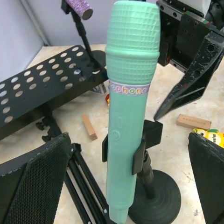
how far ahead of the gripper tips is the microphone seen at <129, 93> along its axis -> Estimated 3.7 cm.
